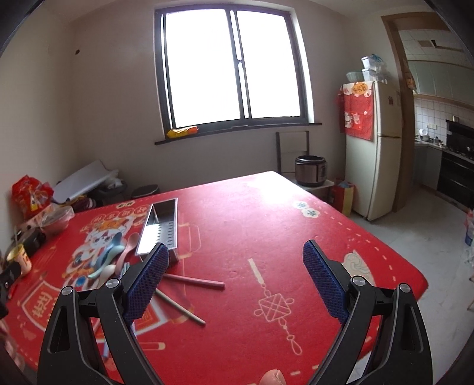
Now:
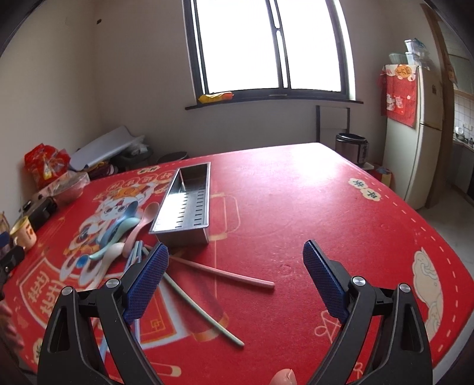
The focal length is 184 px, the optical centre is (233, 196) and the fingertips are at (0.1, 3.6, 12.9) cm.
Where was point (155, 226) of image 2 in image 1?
[139, 250]
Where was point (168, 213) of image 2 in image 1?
[147, 240]
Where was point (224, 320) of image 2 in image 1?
[191, 309]
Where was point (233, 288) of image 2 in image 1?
[196, 288]
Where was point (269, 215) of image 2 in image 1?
[223, 237]
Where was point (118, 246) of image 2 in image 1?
[110, 267]
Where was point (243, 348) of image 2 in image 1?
[205, 325]
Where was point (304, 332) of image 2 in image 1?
[246, 313]
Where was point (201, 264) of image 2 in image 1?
[174, 274]
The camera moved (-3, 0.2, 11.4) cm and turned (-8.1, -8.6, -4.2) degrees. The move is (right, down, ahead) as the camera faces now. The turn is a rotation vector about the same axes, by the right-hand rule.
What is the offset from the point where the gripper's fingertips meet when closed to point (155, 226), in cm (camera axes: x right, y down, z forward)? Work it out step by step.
In image 1: (139, 250)
Lens distortion: too large to triangulate
Estimated depth ≈ 28.1 cm
Right of the camera ≈ -12.8 cm
Down from the camera ≈ 4.8 cm
From the fingertips = (right, down, depth) - fingertips = (-12.8, 4.8, 28.1) - (0.1, 3.6, 12.9) = (-12.9, 1.2, 15.2) cm
Between the fingers? no
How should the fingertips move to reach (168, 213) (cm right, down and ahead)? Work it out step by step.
In image 1: (147, 240)
Lens distortion: too large to triangulate
Estimated depth ≈ 35.1 cm
Right of the camera ≈ -13.0 cm
Down from the camera ≈ 3.3 cm
From the fingertips = (right, down, depth) - fingertips = (-13.0, 3.3, 35.1) - (0.1, 3.6, 12.9) = (-13.1, -0.3, 22.2) cm
Between the fingers? no
